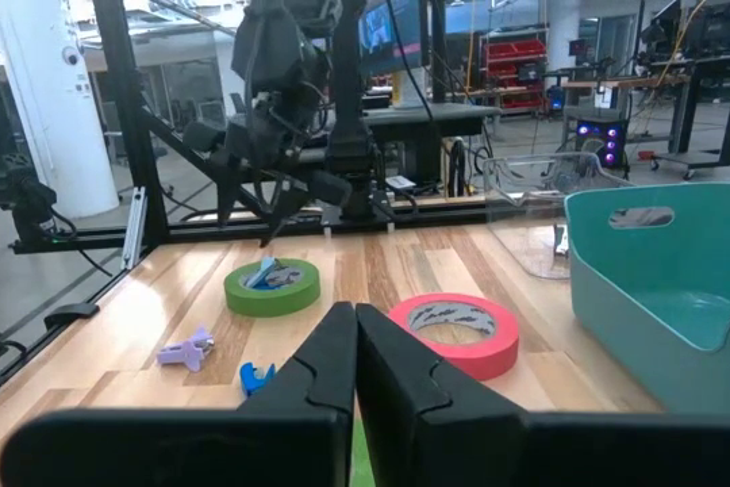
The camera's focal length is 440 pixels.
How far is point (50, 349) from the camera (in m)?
0.476
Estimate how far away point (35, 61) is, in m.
3.473
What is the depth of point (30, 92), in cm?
351.0
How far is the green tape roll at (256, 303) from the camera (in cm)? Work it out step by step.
Physical span ≈ 11.1 cm
Opposite edges: (226, 294), (319, 282)
Span in pixels = √((319 − 226)² + (294 − 282)²) = 94 px
Distance = focal length × physical span ÷ span in pixels = 440 × 11.1 ÷ 94 = 52.0 cm
